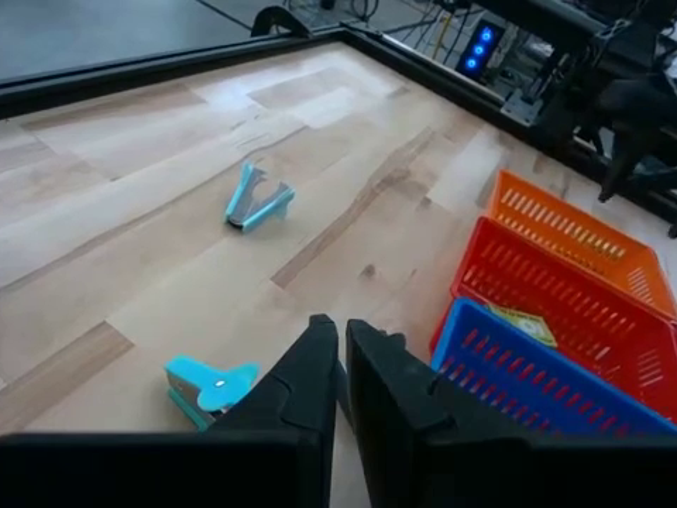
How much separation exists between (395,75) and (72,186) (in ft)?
1.933

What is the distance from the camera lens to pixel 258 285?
308 mm

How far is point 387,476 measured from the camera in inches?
2.94

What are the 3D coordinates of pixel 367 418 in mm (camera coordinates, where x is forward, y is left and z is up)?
(85, -5, -30)

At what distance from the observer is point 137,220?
0.311 metres

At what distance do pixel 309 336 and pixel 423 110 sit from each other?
63.6 centimetres

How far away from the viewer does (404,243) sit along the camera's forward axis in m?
0.397

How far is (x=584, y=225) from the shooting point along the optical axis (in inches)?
18.14

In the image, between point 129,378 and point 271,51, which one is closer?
point 129,378

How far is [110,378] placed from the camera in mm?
229

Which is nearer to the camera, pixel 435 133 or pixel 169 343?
pixel 169 343

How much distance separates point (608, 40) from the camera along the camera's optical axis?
591 millimetres

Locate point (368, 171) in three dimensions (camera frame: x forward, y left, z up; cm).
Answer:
(47.4, -3.0, 8.4)

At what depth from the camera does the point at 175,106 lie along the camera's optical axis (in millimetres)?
443

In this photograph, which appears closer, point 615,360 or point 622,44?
point 615,360

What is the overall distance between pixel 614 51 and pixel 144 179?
58.0 centimetres

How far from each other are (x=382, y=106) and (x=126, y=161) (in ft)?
1.254
